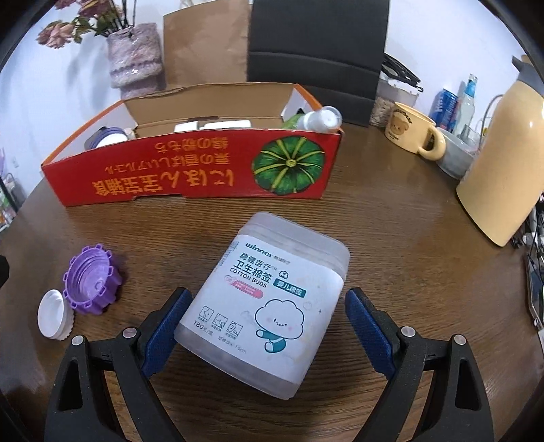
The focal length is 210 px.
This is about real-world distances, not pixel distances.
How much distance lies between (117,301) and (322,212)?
187mm

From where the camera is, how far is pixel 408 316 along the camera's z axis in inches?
4.78

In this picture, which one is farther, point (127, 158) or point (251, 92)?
point (251, 92)

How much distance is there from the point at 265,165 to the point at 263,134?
0.028 metres

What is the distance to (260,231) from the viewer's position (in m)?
0.109

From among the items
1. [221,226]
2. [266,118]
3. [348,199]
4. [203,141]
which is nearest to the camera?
[203,141]

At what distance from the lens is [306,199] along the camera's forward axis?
0.639 feet

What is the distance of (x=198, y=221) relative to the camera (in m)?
0.170

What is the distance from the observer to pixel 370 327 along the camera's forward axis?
0.076 metres

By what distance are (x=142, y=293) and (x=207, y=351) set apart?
81 millimetres

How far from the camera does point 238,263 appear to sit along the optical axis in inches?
3.82

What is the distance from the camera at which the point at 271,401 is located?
3.44 inches

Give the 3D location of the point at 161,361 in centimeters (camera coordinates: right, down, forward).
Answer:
(-4.4, 5.4, 6.5)

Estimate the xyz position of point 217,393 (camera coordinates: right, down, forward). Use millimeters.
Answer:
(-29, 92, 88)

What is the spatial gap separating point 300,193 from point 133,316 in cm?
17.0

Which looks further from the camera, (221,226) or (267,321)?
(221,226)

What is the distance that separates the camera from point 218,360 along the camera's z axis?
0.234 ft
